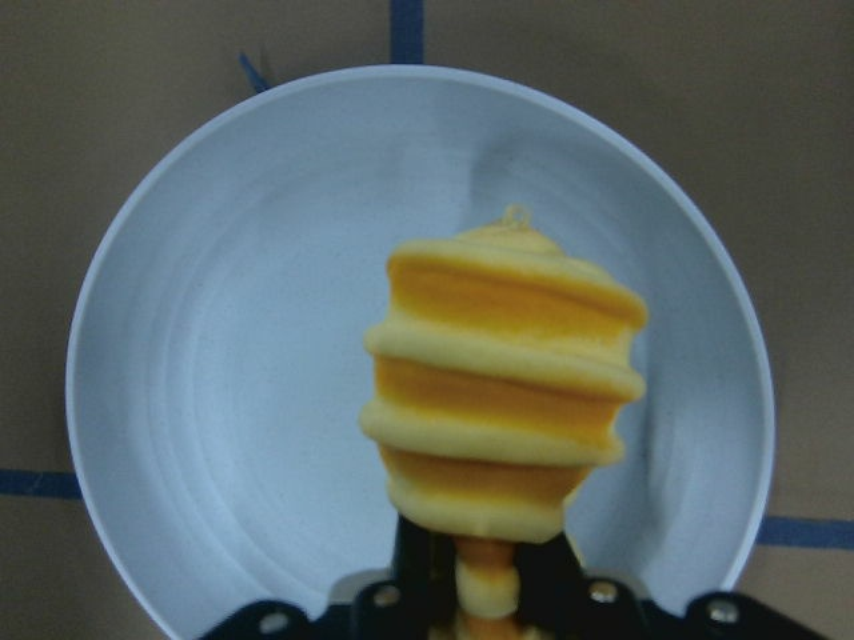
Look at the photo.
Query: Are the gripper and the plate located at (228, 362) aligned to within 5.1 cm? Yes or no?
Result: no
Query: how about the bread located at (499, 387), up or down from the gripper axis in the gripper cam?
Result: up
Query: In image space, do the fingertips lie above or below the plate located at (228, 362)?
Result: below
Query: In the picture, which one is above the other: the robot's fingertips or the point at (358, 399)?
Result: the point at (358, 399)
